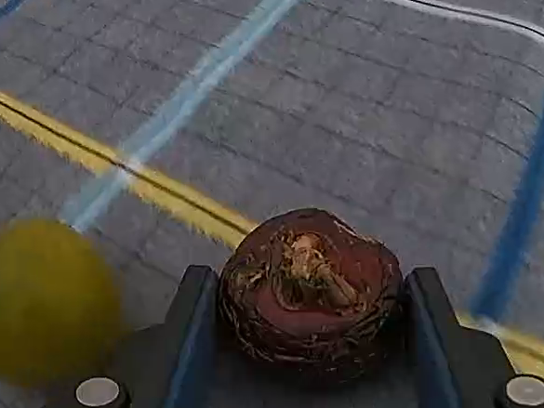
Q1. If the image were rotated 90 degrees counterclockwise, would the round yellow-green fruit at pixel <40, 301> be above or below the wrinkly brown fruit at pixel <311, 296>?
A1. Below.

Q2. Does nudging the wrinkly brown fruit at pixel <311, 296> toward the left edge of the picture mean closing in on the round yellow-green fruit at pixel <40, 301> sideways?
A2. Yes.

